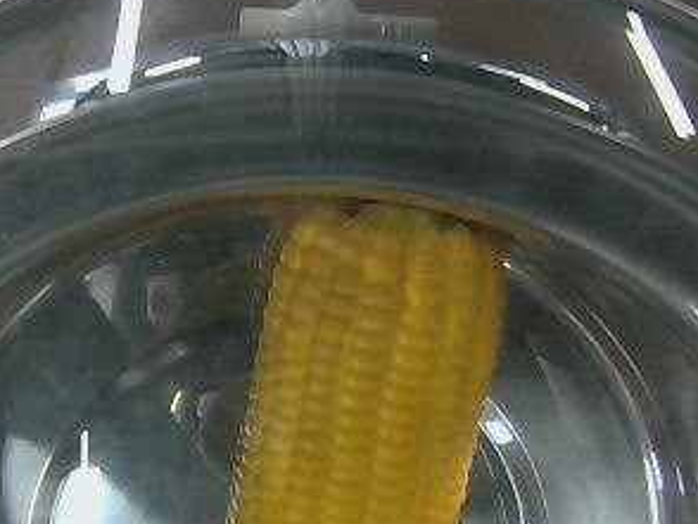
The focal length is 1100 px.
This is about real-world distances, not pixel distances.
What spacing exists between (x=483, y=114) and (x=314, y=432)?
72mm

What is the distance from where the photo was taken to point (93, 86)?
0.187m

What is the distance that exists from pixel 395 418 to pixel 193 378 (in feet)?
0.256

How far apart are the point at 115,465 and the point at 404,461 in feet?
0.306

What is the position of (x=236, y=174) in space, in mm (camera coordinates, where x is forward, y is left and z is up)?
(202, 21, 16)

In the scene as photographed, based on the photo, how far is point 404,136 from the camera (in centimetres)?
19.9

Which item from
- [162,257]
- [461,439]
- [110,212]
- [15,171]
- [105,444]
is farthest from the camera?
[105,444]

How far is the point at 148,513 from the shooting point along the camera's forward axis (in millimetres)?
283

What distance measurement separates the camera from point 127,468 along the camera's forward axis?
0.280 m

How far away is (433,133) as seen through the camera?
199 mm

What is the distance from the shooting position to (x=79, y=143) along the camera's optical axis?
186mm

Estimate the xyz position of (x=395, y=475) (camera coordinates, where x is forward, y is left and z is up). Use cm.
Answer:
(22.2, -0.9, -4.3)

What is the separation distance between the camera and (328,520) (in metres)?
0.223

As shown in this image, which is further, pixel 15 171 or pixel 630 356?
pixel 630 356

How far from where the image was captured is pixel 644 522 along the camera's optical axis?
0.272m

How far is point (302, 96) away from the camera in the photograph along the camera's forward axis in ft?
0.637

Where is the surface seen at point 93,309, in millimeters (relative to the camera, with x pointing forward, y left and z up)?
(255, 60, -11)

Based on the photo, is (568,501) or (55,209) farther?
(568,501)

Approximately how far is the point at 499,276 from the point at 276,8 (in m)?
0.068

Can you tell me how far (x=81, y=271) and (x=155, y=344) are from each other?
4.7cm

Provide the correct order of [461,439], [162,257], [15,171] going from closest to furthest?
[15,171]
[461,439]
[162,257]

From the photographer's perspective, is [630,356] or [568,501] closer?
[630,356]

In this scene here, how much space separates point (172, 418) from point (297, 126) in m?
0.112
